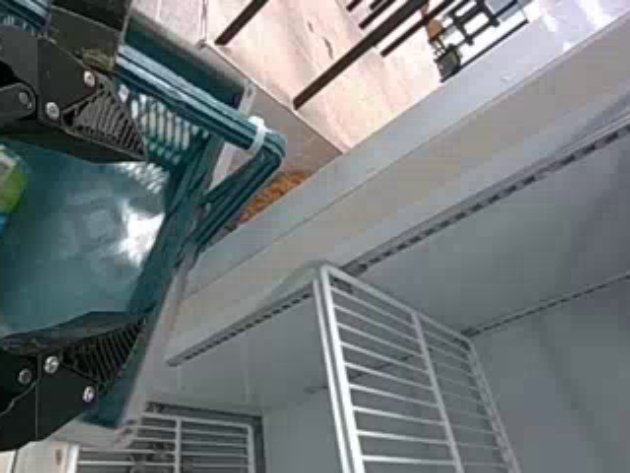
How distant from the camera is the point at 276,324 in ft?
1.571

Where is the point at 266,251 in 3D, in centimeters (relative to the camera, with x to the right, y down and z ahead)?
(-4.2, 1.2, 36.0)

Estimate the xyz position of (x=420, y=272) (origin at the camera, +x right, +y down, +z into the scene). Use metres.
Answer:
(0.103, 0.036, 0.434)

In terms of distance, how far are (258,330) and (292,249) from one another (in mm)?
161

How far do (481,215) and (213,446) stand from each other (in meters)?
0.603

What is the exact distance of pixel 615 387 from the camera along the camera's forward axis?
50.8 centimetres

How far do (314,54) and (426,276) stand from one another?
1.392 metres

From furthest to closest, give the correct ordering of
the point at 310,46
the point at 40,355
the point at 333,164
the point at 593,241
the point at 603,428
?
1. the point at 310,46
2. the point at 603,428
3. the point at 593,241
4. the point at 333,164
5. the point at 40,355

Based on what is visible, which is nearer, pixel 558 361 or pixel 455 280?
pixel 455 280

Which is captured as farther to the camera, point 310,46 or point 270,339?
point 310,46

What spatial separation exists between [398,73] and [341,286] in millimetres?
2796

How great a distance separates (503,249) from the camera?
419mm

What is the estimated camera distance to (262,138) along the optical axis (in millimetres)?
213

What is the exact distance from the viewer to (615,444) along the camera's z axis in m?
0.492

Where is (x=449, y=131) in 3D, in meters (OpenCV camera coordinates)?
(0.087, -0.069, 0.284)

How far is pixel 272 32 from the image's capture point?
137.7 cm

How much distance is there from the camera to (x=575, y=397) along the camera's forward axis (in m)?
0.525

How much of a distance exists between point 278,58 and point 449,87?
1118 millimetres

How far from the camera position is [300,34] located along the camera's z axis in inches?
63.57

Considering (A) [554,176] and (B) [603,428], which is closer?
(A) [554,176]

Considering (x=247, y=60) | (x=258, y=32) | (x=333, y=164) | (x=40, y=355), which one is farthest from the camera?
(x=258, y=32)

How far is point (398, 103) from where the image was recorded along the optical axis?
2393mm

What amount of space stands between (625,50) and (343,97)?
4.661 ft
